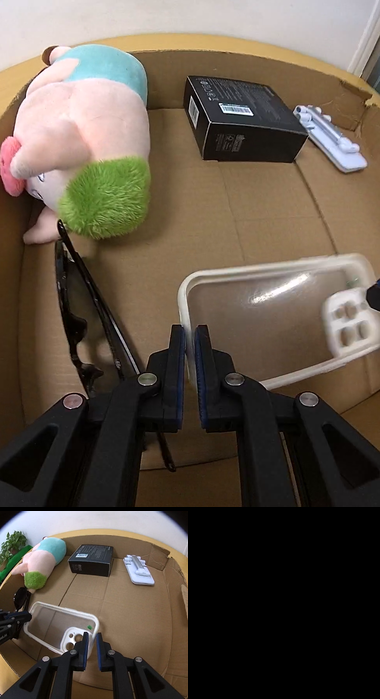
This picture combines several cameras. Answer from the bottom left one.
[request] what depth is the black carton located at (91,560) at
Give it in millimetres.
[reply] 183 mm.
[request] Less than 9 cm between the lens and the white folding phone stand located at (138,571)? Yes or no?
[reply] No.
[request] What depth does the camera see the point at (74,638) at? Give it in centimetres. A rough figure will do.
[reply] 14 cm.
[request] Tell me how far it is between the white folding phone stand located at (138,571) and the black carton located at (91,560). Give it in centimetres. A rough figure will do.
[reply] 11 cm.
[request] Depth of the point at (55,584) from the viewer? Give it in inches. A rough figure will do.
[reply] 9 in.
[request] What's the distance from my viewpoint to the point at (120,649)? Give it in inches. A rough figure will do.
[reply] 5 in.
